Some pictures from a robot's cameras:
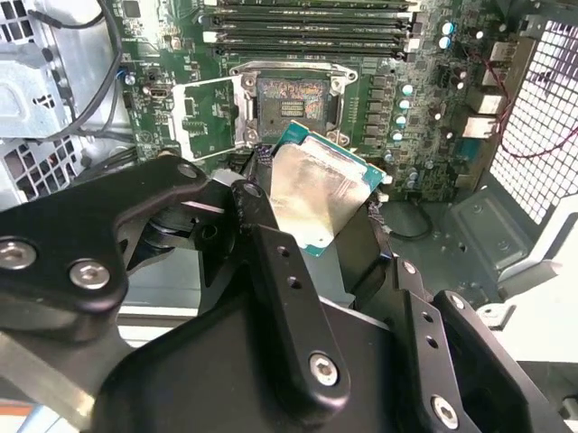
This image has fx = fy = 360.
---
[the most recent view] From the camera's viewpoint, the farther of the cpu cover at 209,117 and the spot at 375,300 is the cpu cover at 209,117.
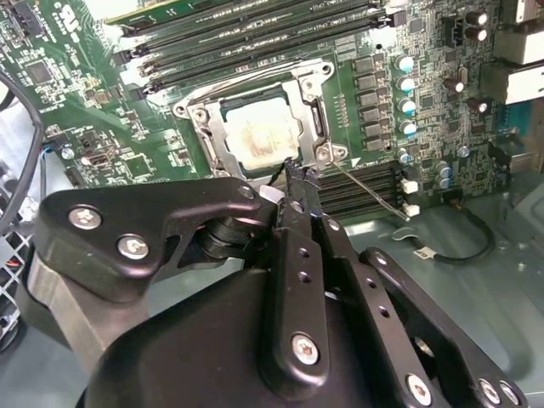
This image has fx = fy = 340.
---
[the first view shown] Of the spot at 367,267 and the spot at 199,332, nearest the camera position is the spot at 199,332.
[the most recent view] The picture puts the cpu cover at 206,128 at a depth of 217 mm.
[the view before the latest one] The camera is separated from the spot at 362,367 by 75 mm.
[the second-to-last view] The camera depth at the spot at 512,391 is 84 mm.
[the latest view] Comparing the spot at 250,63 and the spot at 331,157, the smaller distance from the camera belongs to the spot at 250,63.
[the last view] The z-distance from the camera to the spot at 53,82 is 205 mm.
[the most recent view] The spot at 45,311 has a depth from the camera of 74 mm.
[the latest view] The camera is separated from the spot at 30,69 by 201 mm.
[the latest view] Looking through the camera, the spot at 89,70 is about 201 mm away.
